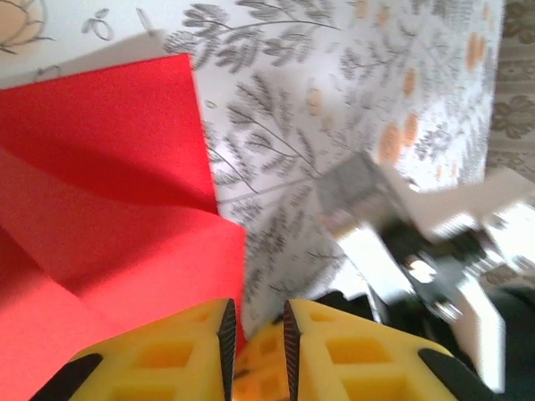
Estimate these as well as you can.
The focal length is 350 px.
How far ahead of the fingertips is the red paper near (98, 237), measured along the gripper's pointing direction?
0.020 metres.

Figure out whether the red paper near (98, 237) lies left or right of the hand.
Left.

